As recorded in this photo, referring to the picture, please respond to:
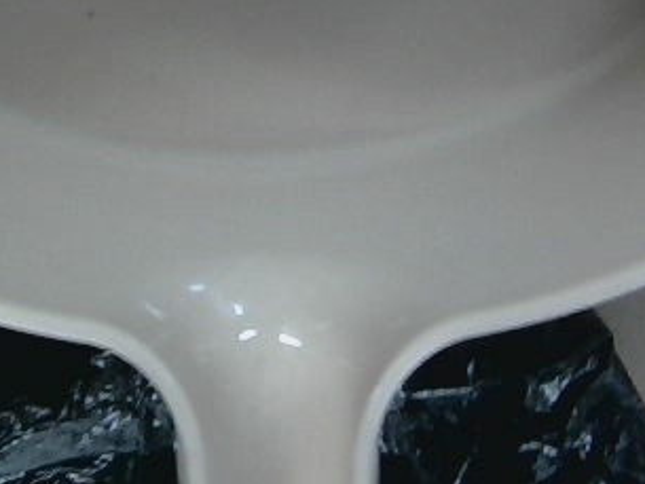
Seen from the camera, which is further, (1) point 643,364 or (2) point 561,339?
(1) point 643,364

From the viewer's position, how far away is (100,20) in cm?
19.2

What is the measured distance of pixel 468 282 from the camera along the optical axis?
0.520ft

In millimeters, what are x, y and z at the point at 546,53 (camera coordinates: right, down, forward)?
(44, -37, 198)

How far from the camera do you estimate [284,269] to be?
0.547 feet

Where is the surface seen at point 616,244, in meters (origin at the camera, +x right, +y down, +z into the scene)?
(0.044, 0.000, 0.157)

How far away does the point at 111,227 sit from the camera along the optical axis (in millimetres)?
172

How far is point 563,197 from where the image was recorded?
0.17 m

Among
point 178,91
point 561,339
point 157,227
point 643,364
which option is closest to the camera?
point 157,227

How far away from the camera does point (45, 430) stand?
237 millimetres

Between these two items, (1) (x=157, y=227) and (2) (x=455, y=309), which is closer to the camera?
(2) (x=455, y=309)

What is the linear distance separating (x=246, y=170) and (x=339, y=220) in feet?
0.09

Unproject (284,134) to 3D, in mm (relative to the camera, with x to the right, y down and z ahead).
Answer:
(-8, -22, 199)

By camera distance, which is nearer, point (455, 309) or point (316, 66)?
point (455, 309)

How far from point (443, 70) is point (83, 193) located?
0.07 m

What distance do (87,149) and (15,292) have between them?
50mm

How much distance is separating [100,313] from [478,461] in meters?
0.12

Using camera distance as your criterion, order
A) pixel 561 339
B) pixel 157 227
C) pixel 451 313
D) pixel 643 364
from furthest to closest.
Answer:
pixel 643 364
pixel 561 339
pixel 157 227
pixel 451 313

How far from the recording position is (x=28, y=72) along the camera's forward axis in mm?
191

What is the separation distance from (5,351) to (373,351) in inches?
4.88

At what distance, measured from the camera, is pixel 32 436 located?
0.778 feet

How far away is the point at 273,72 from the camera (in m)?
0.20

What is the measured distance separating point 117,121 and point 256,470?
0.267ft
